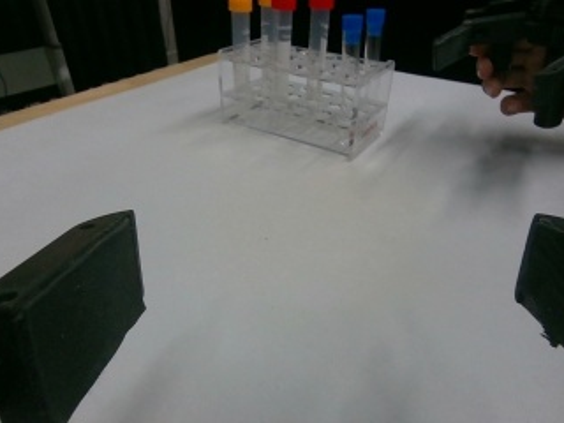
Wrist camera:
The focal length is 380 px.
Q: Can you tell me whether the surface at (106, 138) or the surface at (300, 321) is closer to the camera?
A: Looks like the surface at (300, 321).
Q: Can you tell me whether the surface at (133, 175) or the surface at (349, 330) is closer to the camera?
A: Looks like the surface at (349, 330).
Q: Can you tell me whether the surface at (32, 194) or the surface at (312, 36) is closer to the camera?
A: Looks like the surface at (32, 194).
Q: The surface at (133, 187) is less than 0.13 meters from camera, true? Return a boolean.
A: False
